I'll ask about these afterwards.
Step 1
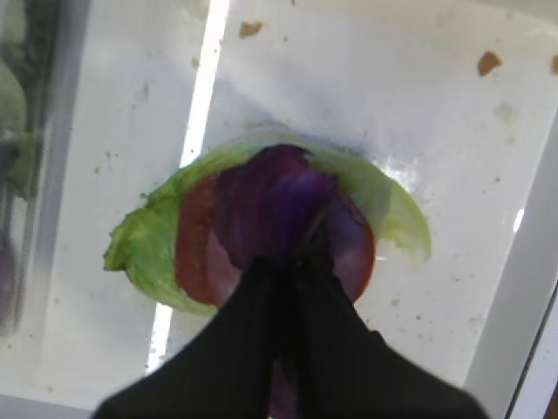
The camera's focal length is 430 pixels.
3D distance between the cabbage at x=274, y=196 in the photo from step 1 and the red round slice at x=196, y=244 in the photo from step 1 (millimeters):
57
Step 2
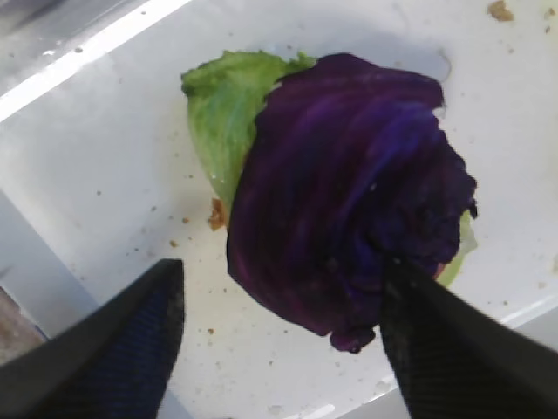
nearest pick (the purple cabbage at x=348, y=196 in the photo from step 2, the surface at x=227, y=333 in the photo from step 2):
purple cabbage at x=348, y=196 in the photo from step 2
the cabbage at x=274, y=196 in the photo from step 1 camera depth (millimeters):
124
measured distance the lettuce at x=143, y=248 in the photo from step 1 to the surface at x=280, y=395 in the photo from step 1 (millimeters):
92
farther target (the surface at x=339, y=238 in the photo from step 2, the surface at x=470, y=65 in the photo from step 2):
surface at x=470, y=65 in the photo from step 2
